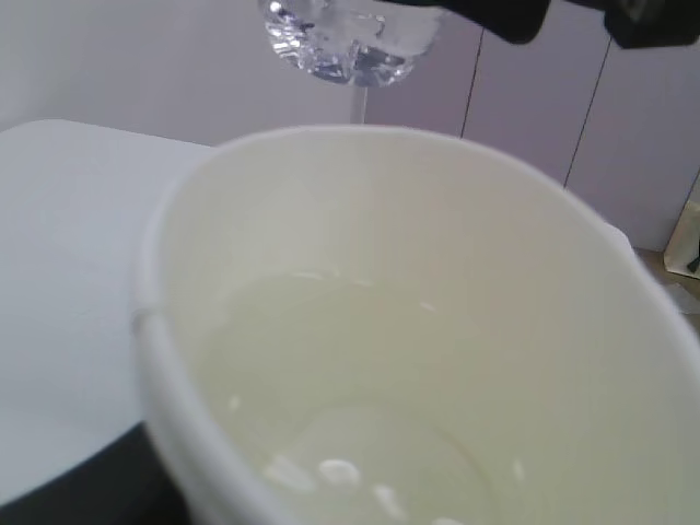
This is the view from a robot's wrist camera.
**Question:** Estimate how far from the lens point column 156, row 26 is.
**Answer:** 65 centimetres

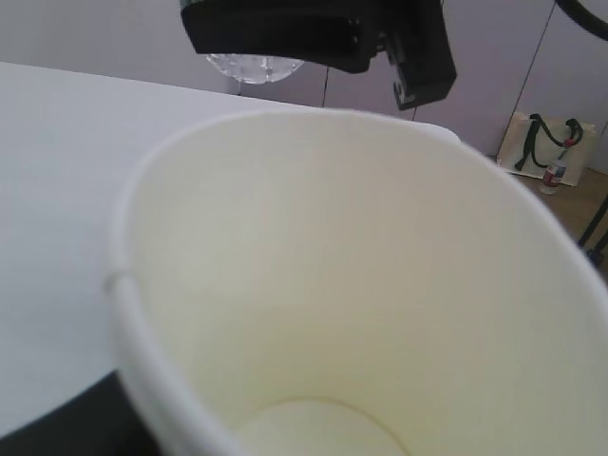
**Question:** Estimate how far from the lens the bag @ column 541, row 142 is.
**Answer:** 183 centimetres

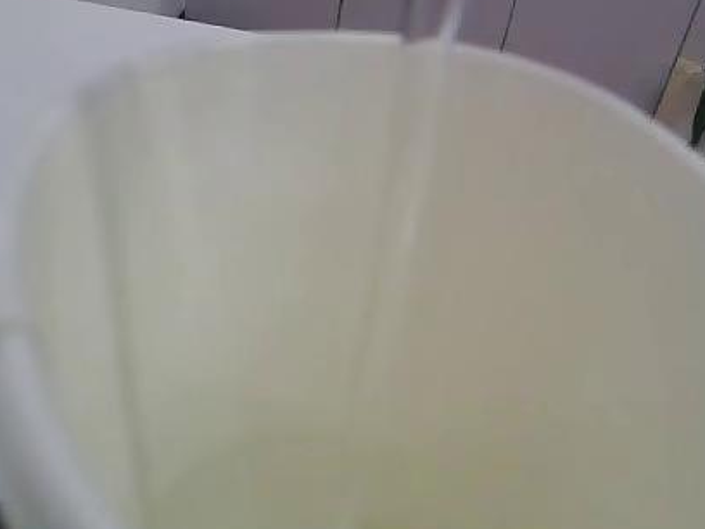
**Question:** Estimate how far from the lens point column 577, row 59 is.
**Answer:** 185 centimetres

